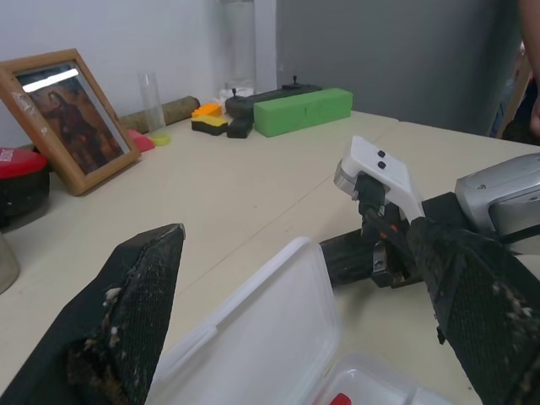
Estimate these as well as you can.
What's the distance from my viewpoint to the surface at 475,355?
Around 7.0 centimeters.
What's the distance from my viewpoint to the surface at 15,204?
Around 38.6 centimeters.
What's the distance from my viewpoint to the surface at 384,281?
Around 24.5 centimeters.
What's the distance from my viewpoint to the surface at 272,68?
Around 96.6 centimeters.
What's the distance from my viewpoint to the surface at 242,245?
Around 35.6 centimeters.
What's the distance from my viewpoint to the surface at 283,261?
Around 17.7 centimeters.
